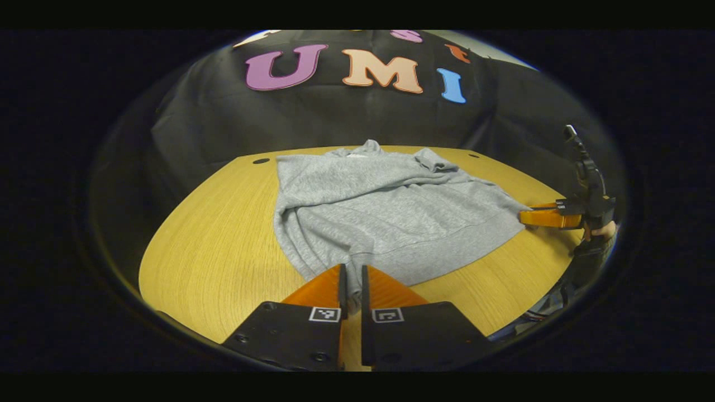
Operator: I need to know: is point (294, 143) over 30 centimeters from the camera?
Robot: Yes.
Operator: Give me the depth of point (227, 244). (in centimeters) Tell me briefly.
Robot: Measured from the camera, point (227, 244) is 17.0 centimeters away.
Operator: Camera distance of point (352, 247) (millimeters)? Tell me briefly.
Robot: Point (352, 247) sits 168 millimeters from the camera.
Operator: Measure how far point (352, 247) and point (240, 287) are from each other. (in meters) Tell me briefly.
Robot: The Euclidean distance from point (352, 247) to point (240, 287) measures 0.122 meters.
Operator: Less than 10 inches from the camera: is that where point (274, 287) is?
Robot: Yes.
